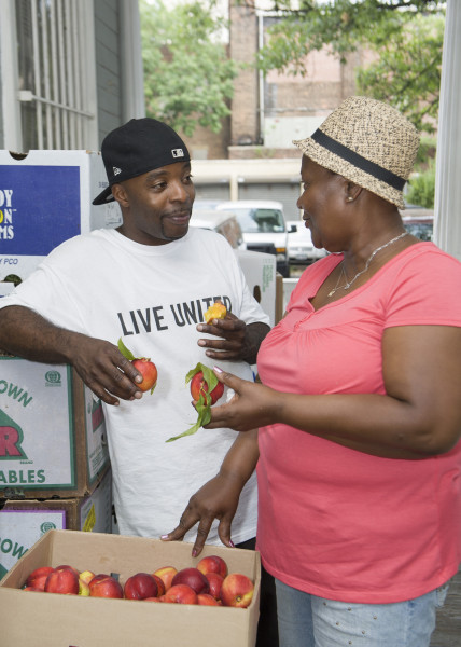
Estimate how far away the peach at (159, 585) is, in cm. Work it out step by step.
Edge pixels: (154, 573), (160, 597)
Physical size ~ 5.7 cm
Size in the image = sqrt((160 - 154)**2 + (597 - 573)**2) = 25 px
Focal length ~ 720 px
Depth = focal length * physical size / size in the image = 720 * 5.7 / 25 = 164.2 cm
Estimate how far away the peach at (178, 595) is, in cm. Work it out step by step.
Edge pixels: (160, 597), (197, 601)
Physical size ~ 8.2 cm
Size in the image = sqrt((197 - 160)**2 + (601 - 597)**2) = 37 px
Depth = focal length * physical size / size in the image = 720 * 8.2 / 37 = 159.6 cm
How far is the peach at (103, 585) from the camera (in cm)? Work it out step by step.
Edge pixels: (88, 587), (122, 588)
Physical size ~ 7.7 cm
Size in the image = sqrt((122 - 88)**2 + (588 - 587)**2) = 34 px
Depth = focal length * physical size / size in the image = 720 * 7.7 / 34 = 163.1 cm
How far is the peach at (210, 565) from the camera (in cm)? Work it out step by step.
Edge pixels: (196, 566), (227, 570)
Physical size ~ 7.4 cm
Size in the image = sqrt((227 - 196)**2 + (570 - 566)**2) = 31 px
Depth = focal length * physical size / size in the image = 720 * 7.4 / 31 = 171.9 cm
